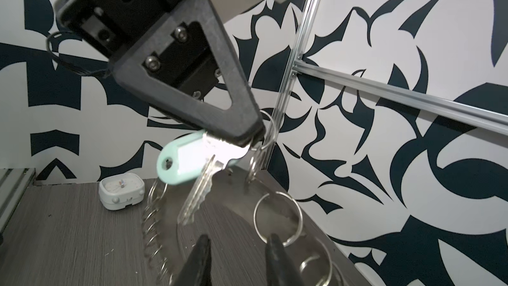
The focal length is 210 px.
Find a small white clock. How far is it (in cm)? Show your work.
Pixel: (121, 193)
Edges: (118, 174), (126, 207)
Size in the image = √((126 - 118)² + (207 - 174)²) = 34 px
Actual size ≈ 8.8 cm
Depth = focal length · actual size / size in the image = 210 · 8.8 / 34 = 54.4 cm
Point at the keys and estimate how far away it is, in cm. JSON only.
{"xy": [200, 190], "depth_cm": 9.5}
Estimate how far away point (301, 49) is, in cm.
77.9
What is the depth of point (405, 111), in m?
0.500
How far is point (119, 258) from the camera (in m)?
0.408
